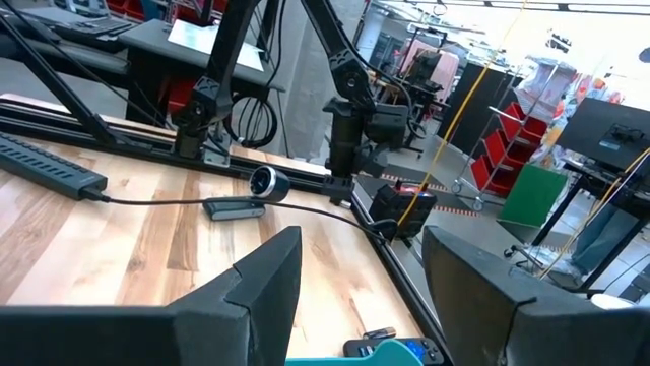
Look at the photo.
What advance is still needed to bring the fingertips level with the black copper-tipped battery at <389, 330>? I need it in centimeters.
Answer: That'd be 25 centimeters.
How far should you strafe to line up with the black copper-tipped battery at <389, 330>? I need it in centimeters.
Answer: About 7 centimeters right.
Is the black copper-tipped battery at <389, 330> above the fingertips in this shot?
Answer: No.
